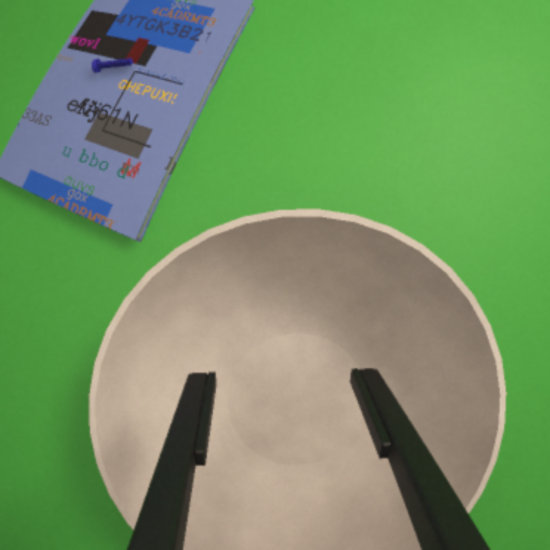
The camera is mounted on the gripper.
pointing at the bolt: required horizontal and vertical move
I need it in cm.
Left: 10.2 centimetres, up: 12.7 centimetres

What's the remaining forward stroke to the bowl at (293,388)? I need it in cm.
Roughly 6.9 centimetres

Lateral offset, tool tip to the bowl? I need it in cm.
Right: 1.2 centimetres

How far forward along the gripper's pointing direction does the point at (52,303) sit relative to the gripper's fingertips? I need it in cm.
Roughly 10.1 centimetres

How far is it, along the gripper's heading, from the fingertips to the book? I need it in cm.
Roughly 13.7 centimetres

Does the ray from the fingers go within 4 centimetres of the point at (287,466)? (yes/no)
No

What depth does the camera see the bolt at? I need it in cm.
Roughly 25.1 centimetres

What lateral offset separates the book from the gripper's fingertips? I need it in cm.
Left: 8.6 centimetres

